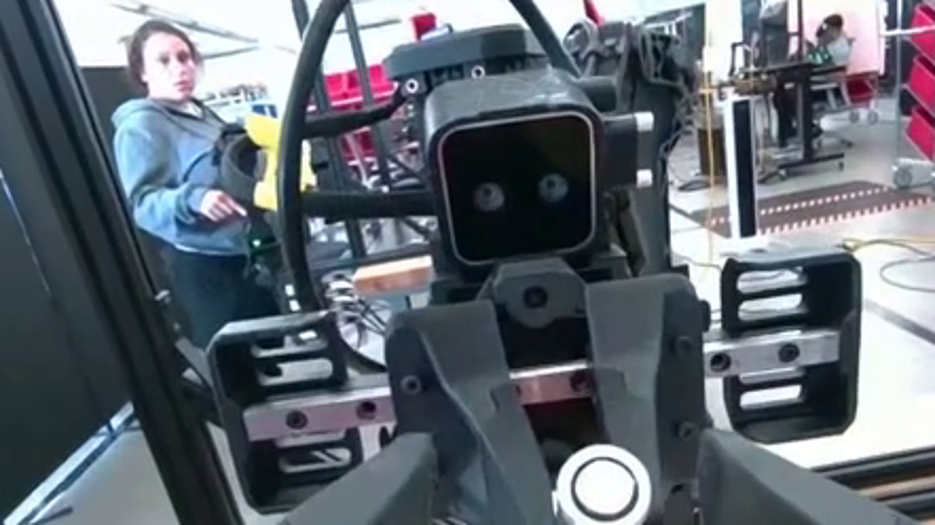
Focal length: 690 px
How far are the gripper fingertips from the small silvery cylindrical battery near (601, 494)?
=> 7 mm.
